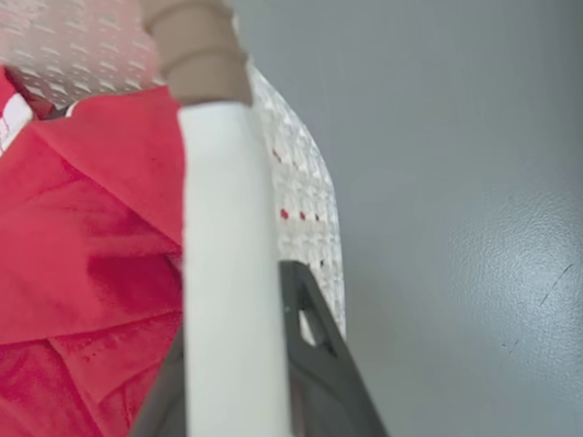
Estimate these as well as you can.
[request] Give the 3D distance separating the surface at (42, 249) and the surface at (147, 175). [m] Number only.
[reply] 0.03
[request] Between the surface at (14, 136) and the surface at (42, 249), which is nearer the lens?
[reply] surface at (42, 249)
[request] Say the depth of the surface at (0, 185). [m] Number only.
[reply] 0.15
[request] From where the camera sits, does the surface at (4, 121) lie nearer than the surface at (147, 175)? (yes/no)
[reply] No.
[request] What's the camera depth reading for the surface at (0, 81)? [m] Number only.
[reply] 0.17
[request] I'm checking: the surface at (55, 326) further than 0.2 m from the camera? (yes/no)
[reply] No.
